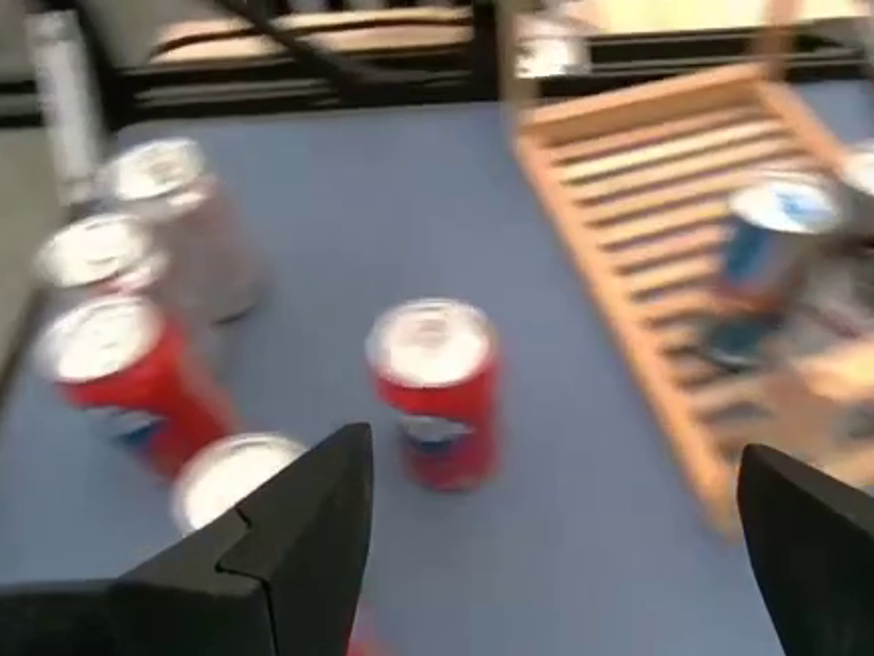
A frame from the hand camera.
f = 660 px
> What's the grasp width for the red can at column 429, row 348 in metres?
~0.056 m
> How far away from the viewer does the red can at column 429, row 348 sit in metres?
~0.322 m
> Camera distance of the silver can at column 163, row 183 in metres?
~0.396 m
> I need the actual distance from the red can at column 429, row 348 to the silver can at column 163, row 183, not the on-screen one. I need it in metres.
~0.213 m
